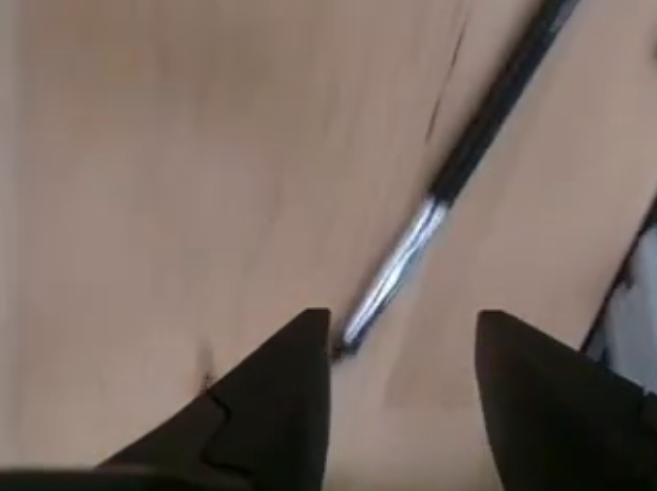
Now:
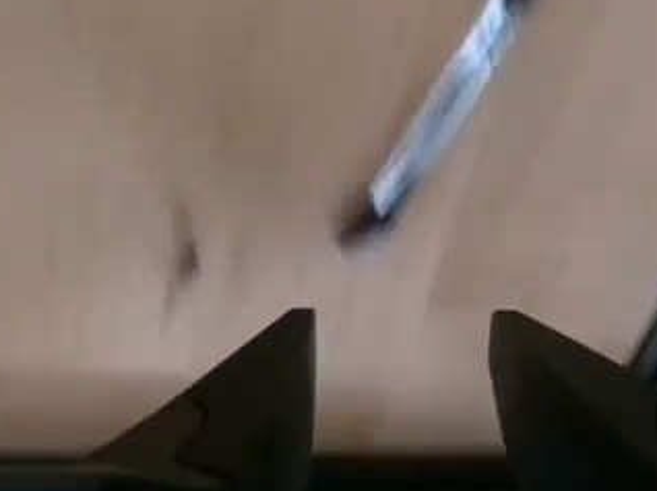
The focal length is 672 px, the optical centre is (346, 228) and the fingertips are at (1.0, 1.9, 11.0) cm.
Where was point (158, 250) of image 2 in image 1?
[185, 378]
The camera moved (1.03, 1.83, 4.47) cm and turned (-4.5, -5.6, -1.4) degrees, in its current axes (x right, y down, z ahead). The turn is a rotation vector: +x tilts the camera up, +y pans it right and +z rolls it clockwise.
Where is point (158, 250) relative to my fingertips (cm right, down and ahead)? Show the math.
Match in image 1: (185, 378)
Lens distortion: small
Corrected for the turn = (185, 378) rotated by (4.5, 5.6, 1.4) degrees = (252, 318)
Shift in x = 252 - 158 = 94 px
Pixels from centre = 252 - 346 = -94 px
Depth = (focal length * move right - pixels from centre * move ahead) / shift = (672 * 1.03 - (-94) * 4.47) / 94 = (692.16 - (-420.18)) / 94 = 1112.34 / 94 = 11.8 cm
Right of the camera = (x - centre x) * depth / focal length = (158 - 346) * 11.8 / 672 = -3.3 cm
Down from the camera = (y - centre y) * depth / focal length = (250 - 228) * 11.8 / 672 = 0.4 cm
From the fingertips = (right, down, depth) - fingertips = (-3.3, 0.4, 11.8) - (1.0, 1.9, 11.0) = (-4.3, -1.5, 0.8) cm
Between the fingers? maybe
